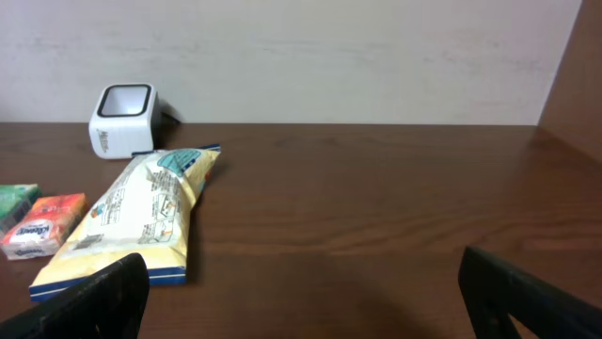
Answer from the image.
If the green packet at column 20, row 196 were knocked straight sideways toward the farther of the photo's left and right edges, which edge would it head for, left or right?
right
Would at least one of these be false in the camera view: 'the green packet at column 20, row 196 is left of the gripper', 'the gripper is right of the green packet at column 20, row 196'?
no
If the gripper moved sideways into the white printed packet at column 136, row 220, which side of the gripper, left or right, would trail behind the contact, as the camera sees it?
right
